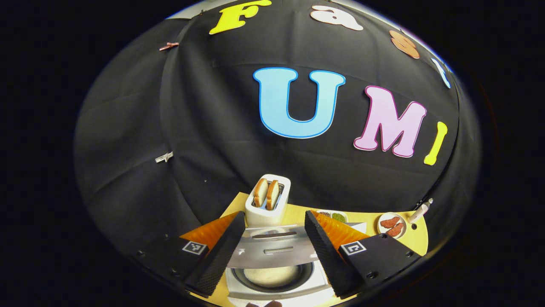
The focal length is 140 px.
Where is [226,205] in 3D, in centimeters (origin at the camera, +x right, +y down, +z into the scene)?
(-29.6, 35.4, 77.3)

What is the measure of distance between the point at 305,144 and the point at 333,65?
374mm

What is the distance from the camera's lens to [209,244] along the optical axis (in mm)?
77

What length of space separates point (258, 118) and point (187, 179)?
55.0 cm

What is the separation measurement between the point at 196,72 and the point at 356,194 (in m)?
0.993

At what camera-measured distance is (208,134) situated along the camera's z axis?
0.561m

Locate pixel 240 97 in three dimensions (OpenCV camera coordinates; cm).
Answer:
(-13.1, -26.7, 48.6)

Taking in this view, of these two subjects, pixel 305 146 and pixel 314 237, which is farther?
pixel 305 146

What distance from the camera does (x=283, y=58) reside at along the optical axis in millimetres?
372

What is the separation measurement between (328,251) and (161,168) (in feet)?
2.511

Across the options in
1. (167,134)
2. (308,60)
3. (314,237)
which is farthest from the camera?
(167,134)

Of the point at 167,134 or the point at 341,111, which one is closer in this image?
the point at 341,111

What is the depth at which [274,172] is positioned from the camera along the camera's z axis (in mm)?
604

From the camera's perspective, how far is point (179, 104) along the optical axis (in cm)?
48.9

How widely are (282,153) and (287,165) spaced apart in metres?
0.064

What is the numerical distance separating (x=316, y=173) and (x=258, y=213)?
31.3 cm

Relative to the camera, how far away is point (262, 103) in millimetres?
481

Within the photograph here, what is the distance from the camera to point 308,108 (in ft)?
1.489

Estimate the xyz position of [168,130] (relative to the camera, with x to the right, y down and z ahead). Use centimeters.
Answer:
(-52.3, -14.6, 52.1)

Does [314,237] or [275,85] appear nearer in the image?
[314,237]

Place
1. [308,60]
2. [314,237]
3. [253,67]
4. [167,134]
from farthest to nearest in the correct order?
[167,134], [253,67], [308,60], [314,237]

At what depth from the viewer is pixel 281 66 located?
39.2 cm

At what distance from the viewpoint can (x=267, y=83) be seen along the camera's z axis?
0.437m
